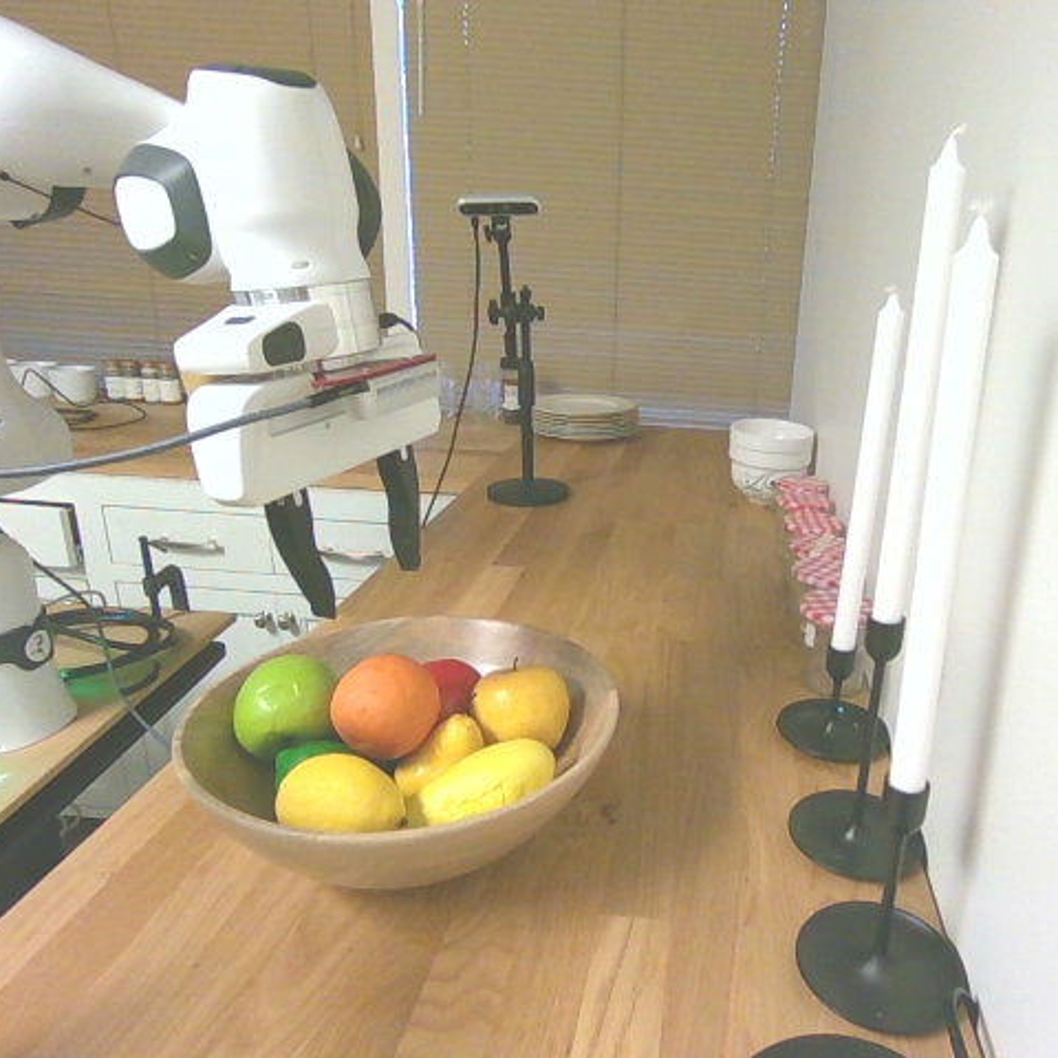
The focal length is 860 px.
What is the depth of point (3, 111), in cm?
63.5
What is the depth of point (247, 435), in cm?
51.1
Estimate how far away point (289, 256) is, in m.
0.524
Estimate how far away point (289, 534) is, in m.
0.569
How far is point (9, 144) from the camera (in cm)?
64.9
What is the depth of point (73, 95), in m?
0.648
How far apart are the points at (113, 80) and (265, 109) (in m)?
0.275
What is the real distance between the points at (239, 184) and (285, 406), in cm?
13.1
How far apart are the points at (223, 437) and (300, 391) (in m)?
0.061
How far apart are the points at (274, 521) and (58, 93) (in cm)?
38.1
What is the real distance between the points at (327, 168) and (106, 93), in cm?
28.5
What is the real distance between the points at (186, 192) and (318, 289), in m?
0.097
